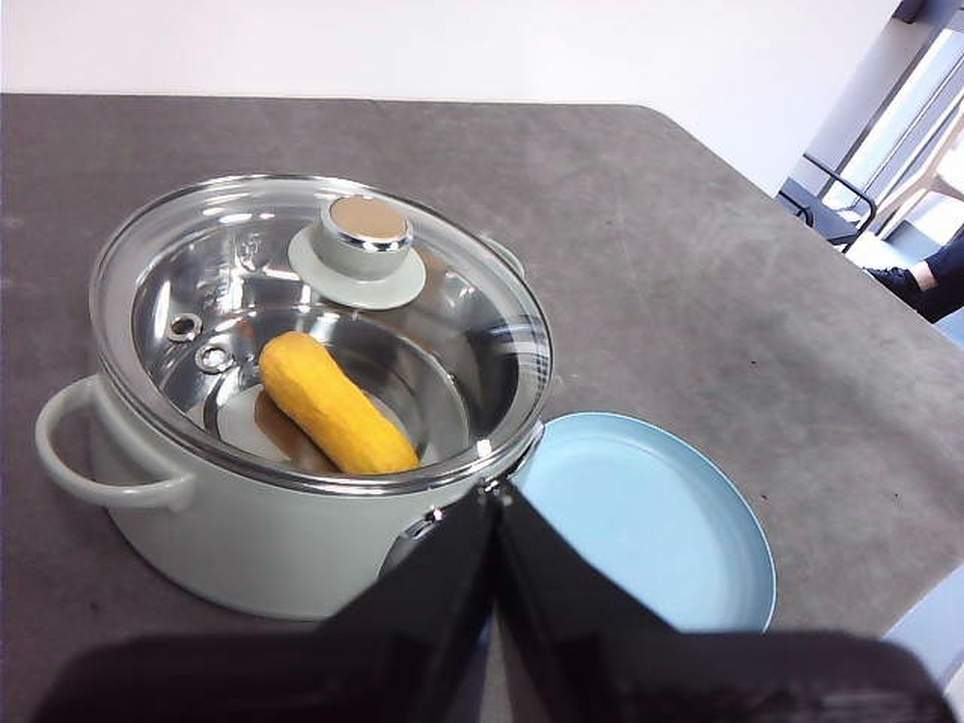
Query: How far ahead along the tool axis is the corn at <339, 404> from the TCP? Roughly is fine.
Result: 23 cm
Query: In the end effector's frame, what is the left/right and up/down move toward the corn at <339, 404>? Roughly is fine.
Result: 8 cm to the left / 8 cm down
